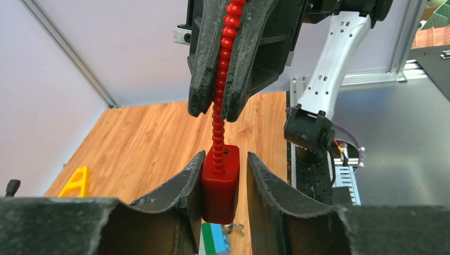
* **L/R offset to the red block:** 0.3 cm left
